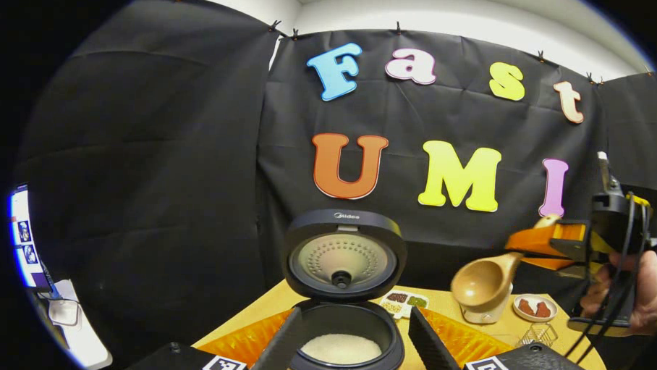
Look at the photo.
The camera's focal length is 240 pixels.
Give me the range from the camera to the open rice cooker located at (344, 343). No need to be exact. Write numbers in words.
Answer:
thirty-eight centimetres
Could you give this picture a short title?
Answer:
Rice cooker on a robot demo table
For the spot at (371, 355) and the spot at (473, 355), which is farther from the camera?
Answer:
the spot at (371, 355)
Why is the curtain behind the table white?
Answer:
The curtain behind the table is actually black, not white.
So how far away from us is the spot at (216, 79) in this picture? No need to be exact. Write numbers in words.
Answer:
seventy-seven centimetres
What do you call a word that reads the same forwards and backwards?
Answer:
A palindrome
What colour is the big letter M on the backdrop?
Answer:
The letter M is yellow.
